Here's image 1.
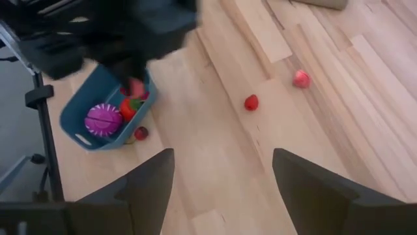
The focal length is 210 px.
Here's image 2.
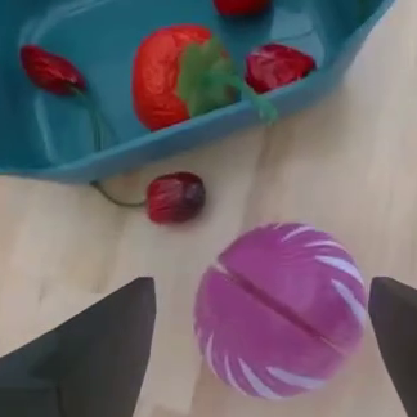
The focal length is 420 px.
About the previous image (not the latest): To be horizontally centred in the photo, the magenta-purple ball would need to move right.
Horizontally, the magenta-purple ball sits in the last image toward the right.
